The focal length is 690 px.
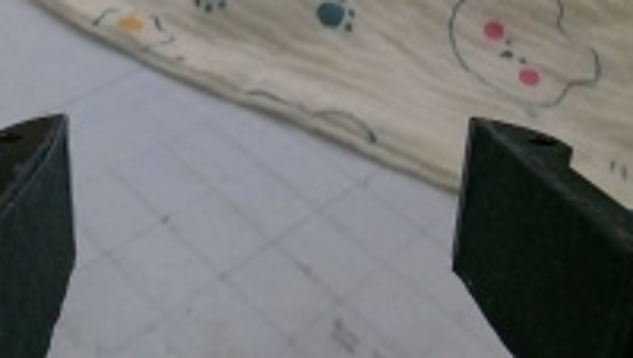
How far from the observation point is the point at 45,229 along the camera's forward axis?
86mm

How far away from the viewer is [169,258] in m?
0.18

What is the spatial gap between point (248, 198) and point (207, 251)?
2.5 cm

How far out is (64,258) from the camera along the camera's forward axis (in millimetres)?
94

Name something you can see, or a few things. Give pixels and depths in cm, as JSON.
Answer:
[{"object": "cloth", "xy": [416, 7], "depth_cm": 27.6}]

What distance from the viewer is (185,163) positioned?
0.675 ft

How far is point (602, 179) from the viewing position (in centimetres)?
24.9

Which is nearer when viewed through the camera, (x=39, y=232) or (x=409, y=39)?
(x=39, y=232)

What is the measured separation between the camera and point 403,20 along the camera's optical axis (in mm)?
276

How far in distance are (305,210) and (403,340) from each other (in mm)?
46

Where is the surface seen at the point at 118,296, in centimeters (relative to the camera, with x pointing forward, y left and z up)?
(16.7, 4.9, -2.9)

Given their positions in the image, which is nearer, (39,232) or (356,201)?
(39,232)

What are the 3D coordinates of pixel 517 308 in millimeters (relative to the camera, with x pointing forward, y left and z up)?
(95, -25, -17)

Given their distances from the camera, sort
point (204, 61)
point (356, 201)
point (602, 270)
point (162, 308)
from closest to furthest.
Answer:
point (602, 270)
point (162, 308)
point (356, 201)
point (204, 61)

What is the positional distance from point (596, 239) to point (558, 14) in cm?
21.8

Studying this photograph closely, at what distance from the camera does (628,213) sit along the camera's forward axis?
8.3 cm

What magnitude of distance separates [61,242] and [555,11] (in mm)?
234

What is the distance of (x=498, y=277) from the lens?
0.328 feet
